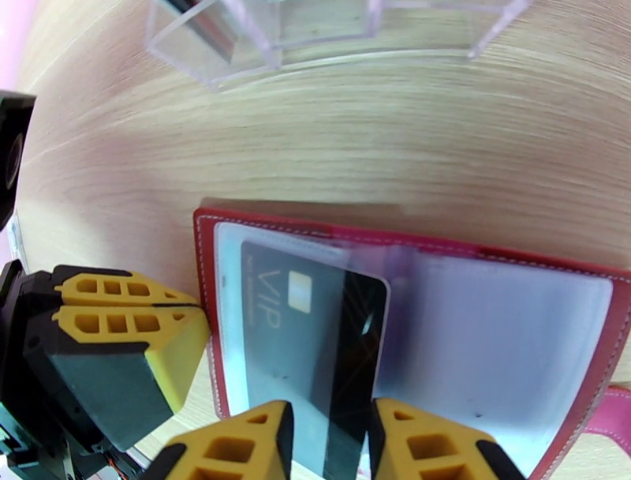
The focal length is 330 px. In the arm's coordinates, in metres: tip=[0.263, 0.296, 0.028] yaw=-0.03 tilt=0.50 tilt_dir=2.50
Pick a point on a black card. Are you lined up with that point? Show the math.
Black card: at (315, 339)
Going straight down, the gripper lands at: (334, 410)
Gap right in the picture ≈ -0.007 m
Gap up in the picture ≈ 0.022 m
Picture right, in the arm's axes = (cos(yaw), sin(yaw)) = (cos(-0.03), sin(-0.03)) = (1.000, -0.030)
Picture up, in the arm's axes = (-sin(yaw), cos(yaw)) = (0.030, 1.000)
Move = gap right * picture right + gap up * picture up = -0.007 * (1.000, -0.030) + 0.022 * (0.030, 1.000) = (-0.006, 0.022) m
Target = tip + move = (0.263, 0.296) + (-0.006, 0.022) = (0.257, 0.318) m
Distance to move = sqrt((-0.006)^2 + 0.022^2) = 0.023 m
Lined up (within 0.02 m)? 0.023 >= 0.02, so no
